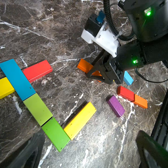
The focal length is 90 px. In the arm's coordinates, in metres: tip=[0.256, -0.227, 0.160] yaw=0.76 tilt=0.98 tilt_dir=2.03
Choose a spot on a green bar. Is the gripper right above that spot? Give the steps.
Green bar: at (55, 133)
Spot straight below the gripper: (64, 132)
Offset right in the image: about -0.018 m
Offset up in the image: about -0.003 m
Image right, in the arm's axes = (cos(yaw), sin(yaw)) = (cos(0.76), sin(0.76)) = (0.725, 0.689)
Image up, in the arm's axes = (-sin(yaw), cos(yaw)) = (-0.689, 0.725)
Move = offset right * image right + offset up * image up = -0.018 * (0.725, 0.689) + (-0.003) * (-0.689, 0.725) = (-0.011, -0.015) m
New position = tip + move = (0.256, -0.227) + (-0.011, -0.015) = (0.245, -0.242) m
Length of the move = sqrt((-0.011)^2 + (-0.015)^2) = 0.019 m
Lined up (within 0.02 m)? 0.019 < 0.02, so yes
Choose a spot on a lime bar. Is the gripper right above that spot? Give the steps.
Lime bar: at (37, 109)
Spot straight below the gripper: (64, 132)
Offset right in the image: about -0.059 m
Offset up in the image: about 0.041 m
Image right, in the arm's axes = (cos(yaw), sin(yaw)) = (cos(0.76), sin(0.76)) = (0.725, 0.689)
Image up, in the arm's axes = (-sin(yaw), cos(yaw)) = (-0.689, 0.725)
Move = offset right * image right + offset up * image up = -0.059 * (0.725, 0.689) + 0.041 * (-0.689, 0.725) = (-0.071, -0.011) m
New position = tip + move = (0.256, -0.227) + (-0.071, -0.011) = (0.185, -0.238) m
Length of the move = sqrt((-0.071)^2 + (-0.011)^2) = 0.072 m
Lined up (within 0.02 m)? 0.072 >= 0.02, so no
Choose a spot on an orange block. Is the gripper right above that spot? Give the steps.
Orange block: at (84, 65)
Spot straight below the gripper: (64, 132)
Offset right in the image: about 0.042 m
Offset up in the image: about 0.169 m
Image right, in the arm's axes = (cos(yaw), sin(yaw)) = (cos(0.76), sin(0.76)) = (0.725, 0.689)
Image up, in the arm's axes = (-sin(yaw), cos(yaw)) = (-0.689, 0.725)
Move = offset right * image right + offset up * image up = 0.042 * (0.725, 0.689) + 0.169 * (-0.689, 0.725) = (-0.086, 0.151) m
New position = tip + move = (0.256, -0.227) + (-0.086, 0.151) = (0.170, -0.076) m
Length of the move = sqrt((-0.086)^2 + 0.151^2) = 0.174 m
Lined up (within 0.02 m)? 0.174 >= 0.02, so no
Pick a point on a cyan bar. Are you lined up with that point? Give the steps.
Cyan bar: at (16, 79)
Spot straight below the gripper: (64, 132)
Offset right in the image: about -0.111 m
Offset up in the image: about 0.095 m
Image right, in the arm's axes = (cos(yaw), sin(yaw)) = (cos(0.76), sin(0.76)) = (0.725, 0.689)
Image up, in the arm's axes = (-sin(yaw), cos(yaw)) = (-0.689, 0.725)
Move = offset right * image right + offset up * image up = -0.111 * (0.725, 0.689) + 0.095 * (-0.689, 0.725) = (-0.146, -0.008) m
New position = tip + move = (0.256, -0.227) + (-0.146, -0.008) = (0.110, -0.235) m
Length of the move = sqrt((-0.146)^2 + (-0.008)^2) = 0.146 m
Lined up (within 0.02 m)? 0.146 >= 0.02, so no
